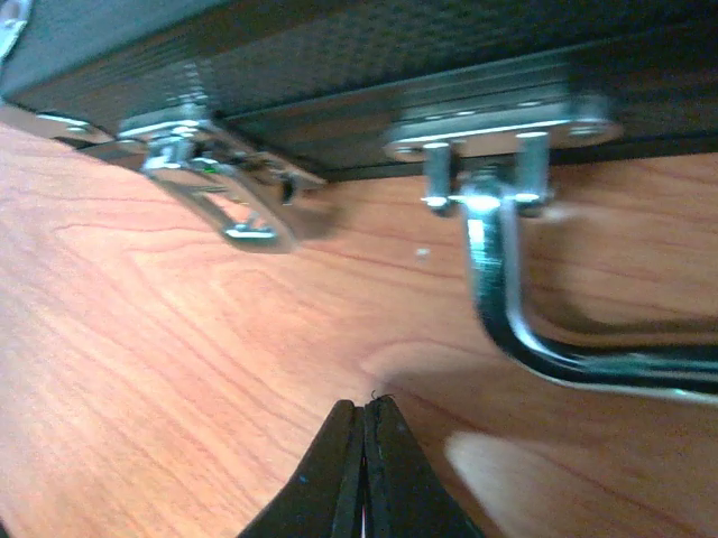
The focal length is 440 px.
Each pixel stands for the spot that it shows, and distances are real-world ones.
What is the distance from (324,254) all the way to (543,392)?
61 millimetres

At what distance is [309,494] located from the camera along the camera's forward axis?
61mm

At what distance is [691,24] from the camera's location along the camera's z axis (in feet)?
0.147

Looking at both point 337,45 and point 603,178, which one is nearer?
point 337,45

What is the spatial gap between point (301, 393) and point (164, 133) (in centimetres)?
6.9

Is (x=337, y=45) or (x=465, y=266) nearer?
(x=337, y=45)

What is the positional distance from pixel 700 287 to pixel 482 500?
0.180 feet

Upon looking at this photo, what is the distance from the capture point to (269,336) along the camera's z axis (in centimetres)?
12.1

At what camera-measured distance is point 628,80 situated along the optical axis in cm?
5.5

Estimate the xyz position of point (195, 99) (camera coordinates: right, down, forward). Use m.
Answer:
(-0.028, -0.029, 0.075)

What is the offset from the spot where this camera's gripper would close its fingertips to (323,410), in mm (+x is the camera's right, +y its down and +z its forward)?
(-10, 1, 13)

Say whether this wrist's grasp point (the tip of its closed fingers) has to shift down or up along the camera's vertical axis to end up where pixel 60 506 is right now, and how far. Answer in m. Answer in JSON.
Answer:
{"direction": "down", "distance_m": 0.055}

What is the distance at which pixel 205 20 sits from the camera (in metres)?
0.054

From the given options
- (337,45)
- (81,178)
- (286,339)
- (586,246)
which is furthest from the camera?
(81,178)

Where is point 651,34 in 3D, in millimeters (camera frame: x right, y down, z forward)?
(31, -25, 47)

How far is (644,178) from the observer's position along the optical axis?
0.079 metres

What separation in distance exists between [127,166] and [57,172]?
0.127 meters

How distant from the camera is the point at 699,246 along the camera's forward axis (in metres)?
0.073

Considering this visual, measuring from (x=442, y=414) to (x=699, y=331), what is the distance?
4.8 cm

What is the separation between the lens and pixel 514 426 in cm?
8.4

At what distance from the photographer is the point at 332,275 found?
11.3 cm

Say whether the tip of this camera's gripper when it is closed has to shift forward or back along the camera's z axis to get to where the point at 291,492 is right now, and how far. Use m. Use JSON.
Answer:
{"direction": "back", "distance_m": 0.034}

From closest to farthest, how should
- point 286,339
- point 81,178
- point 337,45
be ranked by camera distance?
point 337,45
point 286,339
point 81,178

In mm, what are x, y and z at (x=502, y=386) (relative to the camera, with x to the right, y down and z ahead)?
(28, 23, 87)

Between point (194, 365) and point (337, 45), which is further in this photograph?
point (194, 365)

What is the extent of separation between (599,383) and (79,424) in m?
0.177

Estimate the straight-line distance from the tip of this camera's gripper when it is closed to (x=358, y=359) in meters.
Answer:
0.016
